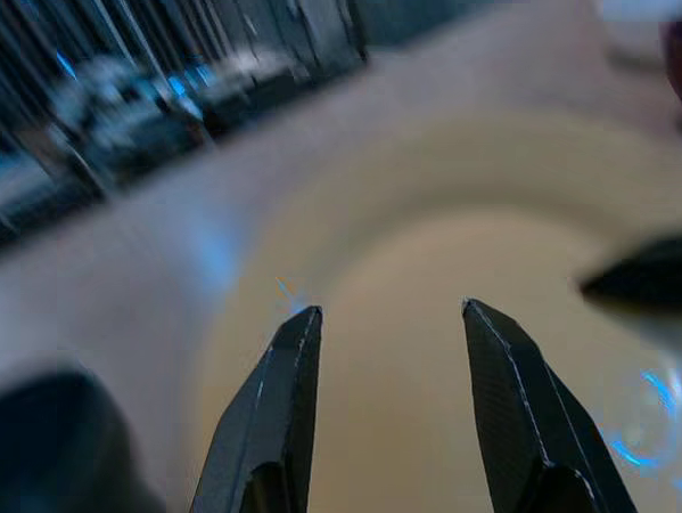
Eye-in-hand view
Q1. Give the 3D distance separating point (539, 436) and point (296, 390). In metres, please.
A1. 0.037 m.

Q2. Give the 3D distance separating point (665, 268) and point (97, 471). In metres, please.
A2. 0.232 m.

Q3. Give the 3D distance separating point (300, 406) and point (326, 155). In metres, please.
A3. 0.396 m.

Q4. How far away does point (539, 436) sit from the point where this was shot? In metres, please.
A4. 0.065 m.

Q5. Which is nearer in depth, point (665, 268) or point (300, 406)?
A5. Point (300, 406).

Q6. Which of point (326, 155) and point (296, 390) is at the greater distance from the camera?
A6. Point (326, 155).

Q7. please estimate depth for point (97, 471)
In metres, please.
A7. 0.158 m.

